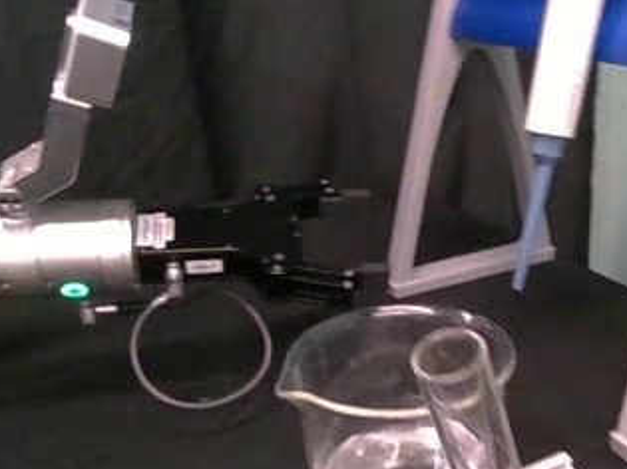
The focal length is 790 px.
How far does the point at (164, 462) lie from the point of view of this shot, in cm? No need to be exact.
About 47 centimetres
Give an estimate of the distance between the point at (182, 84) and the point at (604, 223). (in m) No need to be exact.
About 0.58 metres
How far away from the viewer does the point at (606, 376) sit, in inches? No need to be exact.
About 20 inches
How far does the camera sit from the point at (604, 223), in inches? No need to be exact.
About 41 inches
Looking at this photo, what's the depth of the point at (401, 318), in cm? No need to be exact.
About 36 centimetres
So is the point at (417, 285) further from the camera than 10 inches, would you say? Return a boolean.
True
